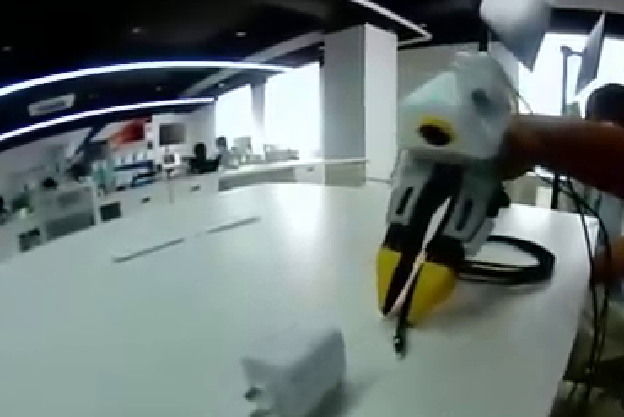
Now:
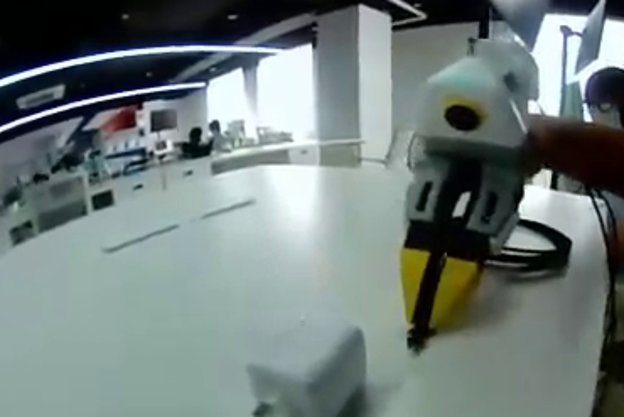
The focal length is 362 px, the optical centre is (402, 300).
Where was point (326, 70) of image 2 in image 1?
[332, 88]
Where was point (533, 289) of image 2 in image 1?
[514, 300]
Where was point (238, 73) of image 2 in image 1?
[246, 90]
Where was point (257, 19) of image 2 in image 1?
[265, 37]
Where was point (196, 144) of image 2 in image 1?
[202, 159]
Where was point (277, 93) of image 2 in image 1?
[284, 111]
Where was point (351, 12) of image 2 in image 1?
[357, 31]
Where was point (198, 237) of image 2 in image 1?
[203, 250]
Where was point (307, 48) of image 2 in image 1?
[314, 66]
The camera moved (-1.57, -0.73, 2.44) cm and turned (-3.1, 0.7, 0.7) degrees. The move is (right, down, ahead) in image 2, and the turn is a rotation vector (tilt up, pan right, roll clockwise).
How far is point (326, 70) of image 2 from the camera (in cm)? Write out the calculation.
Match in image 1: (332, 88)
Lens distortion: too large to triangulate
Depth by eye ≈ 385.2 cm
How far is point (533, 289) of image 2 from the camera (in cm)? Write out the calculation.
Match in image 1: (514, 300)
Lens distortion: too large to triangulate
Depth by eye ≈ 28.7 cm
